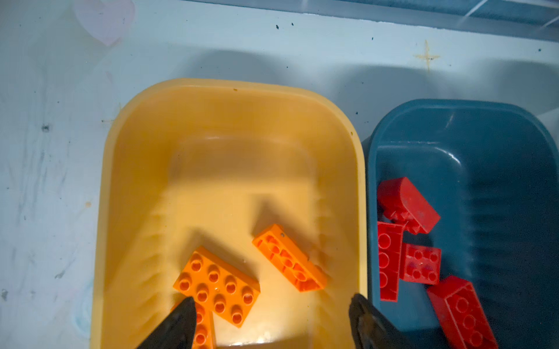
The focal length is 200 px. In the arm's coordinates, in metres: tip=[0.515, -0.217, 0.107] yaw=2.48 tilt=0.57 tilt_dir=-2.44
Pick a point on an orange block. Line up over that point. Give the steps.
Orange block: at (276, 246)
Going straight down, the gripper lands at: (257, 256)
Gap right in the picture ≈ 0.015 m
Gap up in the picture ≈ 0.012 m
Picture right, in the arm's axes = (cos(yaw), sin(yaw)) = (cos(2.48), sin(2.48)) = (-0.789, 0.614)
Picture up, in the arm's axes = (-sin(yaw), cos(yaw)) = (-0.614, -0.789)
Move = gap right × picture right + gap up × picture up = 0.015 × (-0.789, 0.614) + 0.012 × (-0.614, -0.789) = (-0.019, 0.000) m
Goal = tip + move = (0.515, -0.217) + (-0.019, 0.000) = (0.496, -0.217) m
Distance to move = √((-0.019)² + 0.000²) = 0.019 m
Already lined up (within 0.02 m)? 0.019 < 0.02, so yes
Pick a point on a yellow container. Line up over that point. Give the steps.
Yellow container: at (228, 158)
Going straight down, the gripper lands at: (257, 256)
Gap right in the picture ≈ -0.029 m
Gap up in the picture ≈ 0.085 m
Picture right, in the arm's axes = (cos(yaw), sin(yaw)) = (cos(2.48), sin(2.48)) = (-0.789, 0.614)
Picture up, in the arm's axes = (-sin(yaw), cos(yaw)) = (-0.614, -0.789)
Move = gap right × picture right + gap up × picture up = -0.029 × (-0.789, 0.614) + 0.085 × (-0.614, -0.789) = (-0.029, -0.085) m
Goal = tip + move = (0.515, -0.217) + (-0.029, -0.085) = (0.486, -0.302) m
Distance to move = √((-0.029)² + (-0.085)²) = 0.090 m
Already lined up (within 0.02 m)? 0.090 ≥ 0.02, so no
